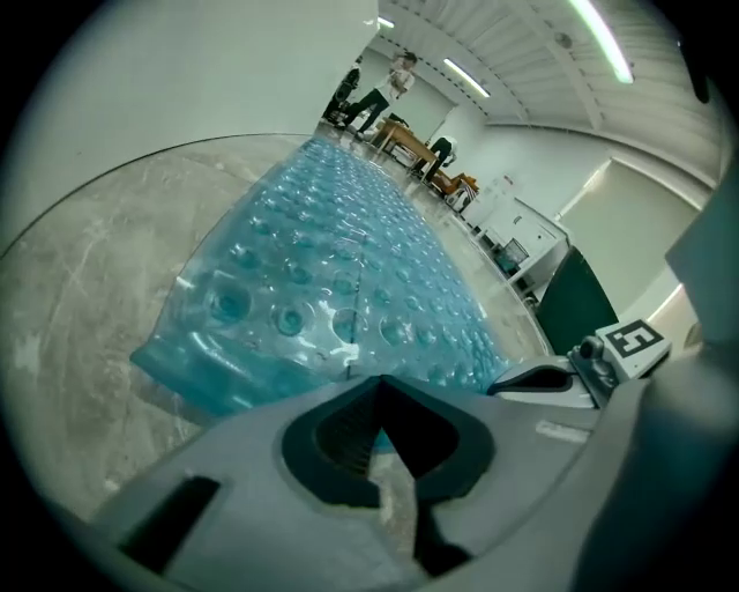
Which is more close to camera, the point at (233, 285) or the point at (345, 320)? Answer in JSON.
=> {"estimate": "point at (233, 285)"}
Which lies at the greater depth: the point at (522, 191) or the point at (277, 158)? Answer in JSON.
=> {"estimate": "point at (522, 191)"}
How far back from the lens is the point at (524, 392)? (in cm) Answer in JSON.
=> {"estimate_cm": 12.3}
